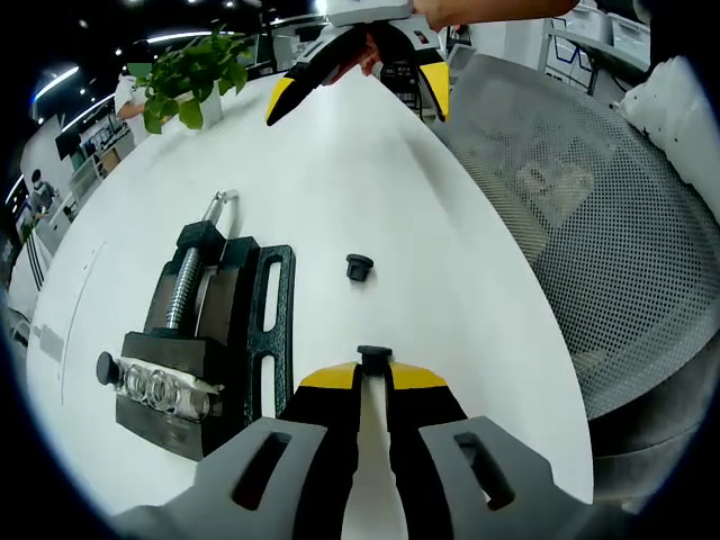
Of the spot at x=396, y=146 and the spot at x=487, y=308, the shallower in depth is the spot at x=487, y=308.
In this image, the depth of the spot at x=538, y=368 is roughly 11.4 centimetres.
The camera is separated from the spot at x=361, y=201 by 21.4 centimetres.
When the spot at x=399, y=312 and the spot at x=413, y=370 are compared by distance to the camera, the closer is the spot at x=413, y=370.
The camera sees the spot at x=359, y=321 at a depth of 14.2 centimetres.
